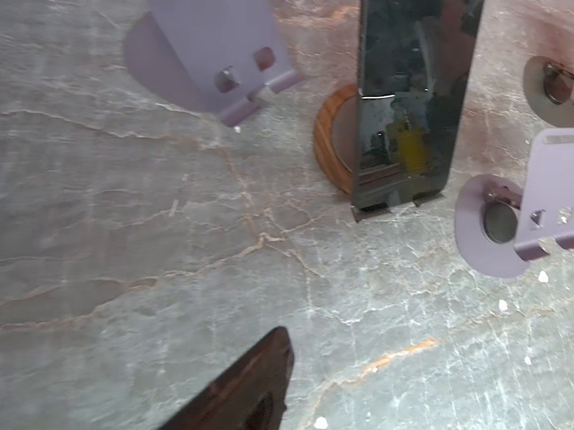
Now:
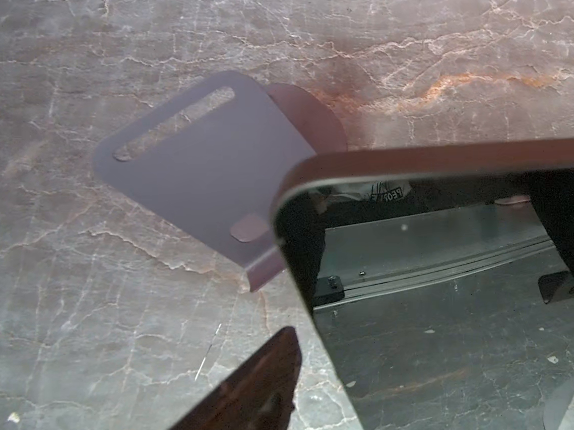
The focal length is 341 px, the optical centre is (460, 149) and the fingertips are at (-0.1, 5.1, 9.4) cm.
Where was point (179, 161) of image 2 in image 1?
[199, 6]
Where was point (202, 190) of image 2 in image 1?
[207, 35]
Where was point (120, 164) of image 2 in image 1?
out of view
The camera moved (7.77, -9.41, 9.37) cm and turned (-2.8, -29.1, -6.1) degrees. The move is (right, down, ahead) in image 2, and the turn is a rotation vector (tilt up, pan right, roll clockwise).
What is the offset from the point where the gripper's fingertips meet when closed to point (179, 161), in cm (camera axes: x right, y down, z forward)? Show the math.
In image 1: (199, 6)
Lens distortion: small
Corrected for the turn = (199, 6) rotated by (2.8, 29.1, 6.1) degrees = (421, 2)
Shift in x = 421 - 179 = 242 px
Pixels from centre = 421 - 460 = -39 px
Depth = (focal length × move right - pixels from centre × move ahead) / shift = (341 × 7.77 - (-39) × 9.37) / 242 = (2649.57 - (-365.43)) / 242 = 3015 / 242 = 12.5 cm
Right of the camera = (x - centre x) × depth / focal length = (179 - 460) × 12.5 / 341 = -10.3 cm
Down from the camera = (y - centre y) × depth / focal length = (161 - 149) × 12.5 / 341 = 0.4 cm
From the fingertips = (right, down, depth) - fingertips = (-10.3, 0.4, 12.5) - (-0.1, 5.1, 9.4) = (-10.2, -4.7, 3.1) cm
Would closing now pinch that exact spot? no
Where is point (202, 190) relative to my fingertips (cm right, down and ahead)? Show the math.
In image 1: (207, 35)
Lens distortion: small
Corrected for the turn = (207, 35) rotated by (2.8, 29.1, 6.1) degrees = (424, 26)
Shift in x = 424 - 202 = 222 px
Pixels from centre = 424 - 460 = -36 px
Depth = (focal length × move right - pixels from centre × move ahead) / shift = (341 × 7.77 - (-36) × 9.37) / 222 = (2649.57 - (-337.32)) / 222 = 2986.89 / 222 = 13.5 cm
Right of the camera = (x - centre x) × depth / focal length = (202 - 460) × 13.5 / 341 = -10.2 cm
Down from the camera = (y - centre y) × depth / focal length = (190 - 149) × 13.5 / 341 = 1.6 cm
From the fingertips = (right, down, depth) - fingertips = (-10.2, 1.6, 13.5) - (-0.1, 5.1, 9.4) = (-10.1, -3.5, 4.1) cm
Would closing now pinch that exact spot? no
